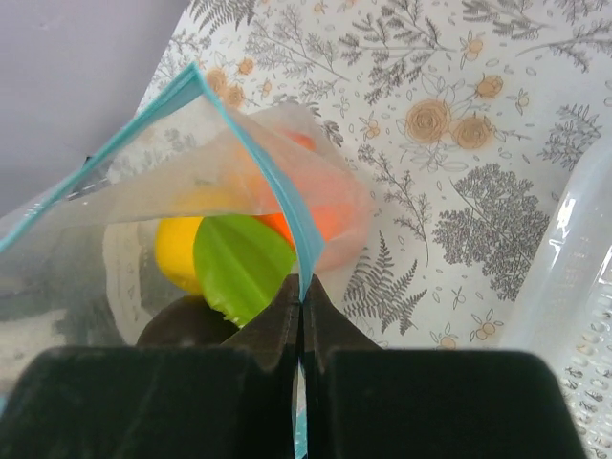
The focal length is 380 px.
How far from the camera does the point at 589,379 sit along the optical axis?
27.1 centimetres

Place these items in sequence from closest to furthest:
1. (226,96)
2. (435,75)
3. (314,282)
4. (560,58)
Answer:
(314,282), (560,58), (435,75), (226,96)

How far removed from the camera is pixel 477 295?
0.315m

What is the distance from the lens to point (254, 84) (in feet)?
1.443

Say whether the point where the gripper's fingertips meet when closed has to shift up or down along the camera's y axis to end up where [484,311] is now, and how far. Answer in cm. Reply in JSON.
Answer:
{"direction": "down", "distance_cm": 4.6}

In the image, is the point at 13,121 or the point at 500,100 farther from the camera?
the point at 13,121

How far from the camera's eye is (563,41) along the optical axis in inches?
11.17

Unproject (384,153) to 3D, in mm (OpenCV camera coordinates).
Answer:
(75, -76, 357)

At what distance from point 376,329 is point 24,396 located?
1.149 feet

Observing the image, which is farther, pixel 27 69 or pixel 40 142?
pixel 40 142

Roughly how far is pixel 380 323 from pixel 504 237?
0.135m

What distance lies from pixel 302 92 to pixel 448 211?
201mm

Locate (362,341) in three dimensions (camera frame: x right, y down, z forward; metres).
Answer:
(0.012, 0.024, 0.083)

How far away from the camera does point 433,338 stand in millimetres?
333

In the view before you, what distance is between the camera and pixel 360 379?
32 mm

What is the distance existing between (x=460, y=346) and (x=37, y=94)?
59.4 cm

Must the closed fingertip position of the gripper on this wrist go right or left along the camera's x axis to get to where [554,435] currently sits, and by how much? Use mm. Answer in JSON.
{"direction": "right", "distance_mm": 21}

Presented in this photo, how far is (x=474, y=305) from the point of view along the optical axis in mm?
316

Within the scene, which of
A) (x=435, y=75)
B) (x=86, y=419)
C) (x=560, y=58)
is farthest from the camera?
(x=435, y=75)

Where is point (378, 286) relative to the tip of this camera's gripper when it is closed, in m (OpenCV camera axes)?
(0.070, 0.031, 0.211)

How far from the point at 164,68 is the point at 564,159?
0.495 metres

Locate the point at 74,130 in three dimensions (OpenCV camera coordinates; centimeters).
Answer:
(-35.1, -15.6, 56.2)

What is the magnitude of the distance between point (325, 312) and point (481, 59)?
30.5 centimetres

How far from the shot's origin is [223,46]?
46.7 centimetres

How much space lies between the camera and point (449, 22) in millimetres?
327

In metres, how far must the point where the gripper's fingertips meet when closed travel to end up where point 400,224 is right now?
0.221

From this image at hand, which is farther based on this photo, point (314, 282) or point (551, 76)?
point (551, 76)
